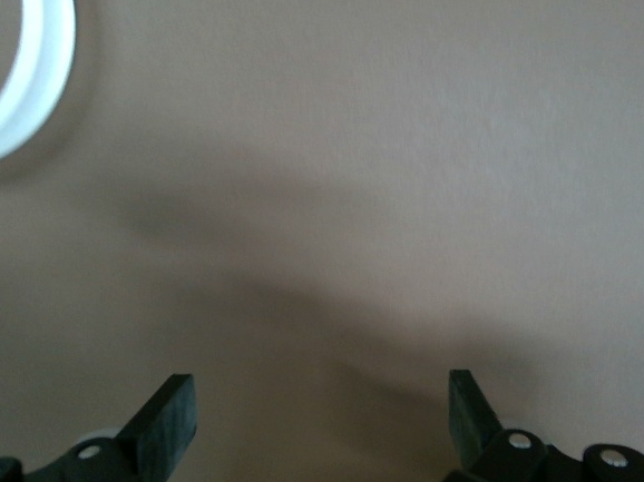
What vertical correction in the tool frame aligns the tool tip with the white curved strip in centimeters? -> up 12.0 centimetres
Determine if the white curved strip is positioned left of the end effector. Return a boolean. -> true
